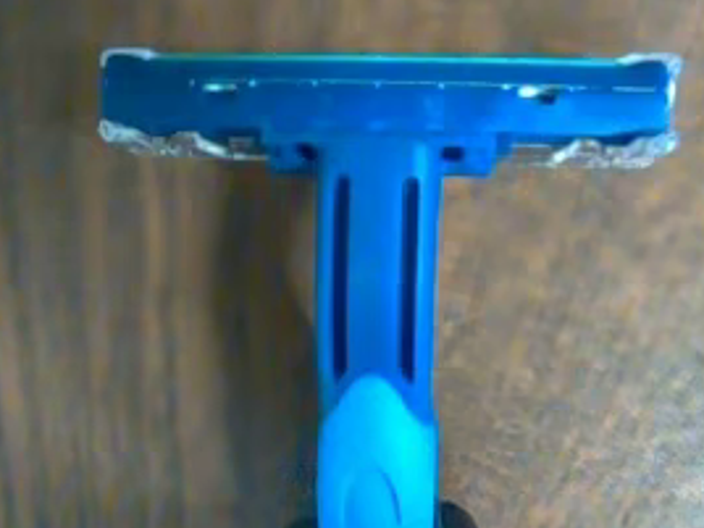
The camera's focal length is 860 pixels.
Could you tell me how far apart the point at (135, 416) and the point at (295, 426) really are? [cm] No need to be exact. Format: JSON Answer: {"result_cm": 2}
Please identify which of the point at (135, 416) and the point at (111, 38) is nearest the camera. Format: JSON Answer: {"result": "point at (111, 38)"}
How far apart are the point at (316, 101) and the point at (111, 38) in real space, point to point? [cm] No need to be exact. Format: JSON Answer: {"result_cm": 2}
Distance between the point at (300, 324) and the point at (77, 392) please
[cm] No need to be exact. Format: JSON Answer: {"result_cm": 3}
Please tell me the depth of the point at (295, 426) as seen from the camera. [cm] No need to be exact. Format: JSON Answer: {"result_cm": 9}
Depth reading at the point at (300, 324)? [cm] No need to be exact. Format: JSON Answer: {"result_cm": 9}
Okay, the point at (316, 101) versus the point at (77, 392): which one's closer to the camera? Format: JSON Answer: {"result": "point at (316, 101)"}
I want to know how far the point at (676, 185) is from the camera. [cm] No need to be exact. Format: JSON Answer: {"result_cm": 7}
